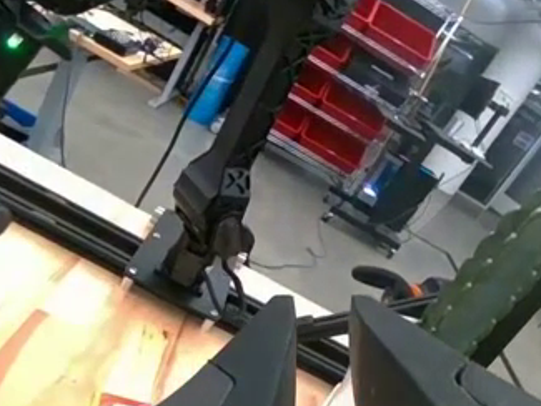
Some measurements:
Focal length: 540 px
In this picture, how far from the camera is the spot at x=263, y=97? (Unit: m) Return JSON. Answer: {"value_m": 0.561}
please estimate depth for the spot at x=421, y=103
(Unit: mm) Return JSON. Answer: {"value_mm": 4241}
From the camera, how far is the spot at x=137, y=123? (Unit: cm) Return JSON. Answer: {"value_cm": 380.5}
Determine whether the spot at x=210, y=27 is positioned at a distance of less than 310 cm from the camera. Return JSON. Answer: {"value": false}
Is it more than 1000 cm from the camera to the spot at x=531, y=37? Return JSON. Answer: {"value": false}
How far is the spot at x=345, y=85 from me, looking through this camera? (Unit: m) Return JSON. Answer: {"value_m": 4.373}
